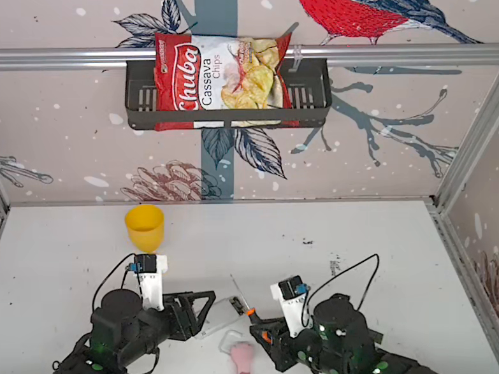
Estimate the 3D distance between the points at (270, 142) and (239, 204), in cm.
19.8
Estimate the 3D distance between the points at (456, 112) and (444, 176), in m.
0.199
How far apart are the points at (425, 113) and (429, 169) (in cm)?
18.9
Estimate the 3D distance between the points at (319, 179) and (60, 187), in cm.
69.2
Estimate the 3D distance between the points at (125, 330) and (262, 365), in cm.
39.8
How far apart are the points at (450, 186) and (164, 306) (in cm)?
90.6
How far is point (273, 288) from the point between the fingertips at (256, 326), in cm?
11.3
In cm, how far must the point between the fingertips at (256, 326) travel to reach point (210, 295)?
12.1
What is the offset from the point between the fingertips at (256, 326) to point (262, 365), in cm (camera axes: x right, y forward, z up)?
2.4, 10.1, -9.7
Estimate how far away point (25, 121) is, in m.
1.090
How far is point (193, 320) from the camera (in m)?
0.733
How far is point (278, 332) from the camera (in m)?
0.757
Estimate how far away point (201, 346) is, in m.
0.967
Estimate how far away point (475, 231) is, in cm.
113.8
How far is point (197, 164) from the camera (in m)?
1.200
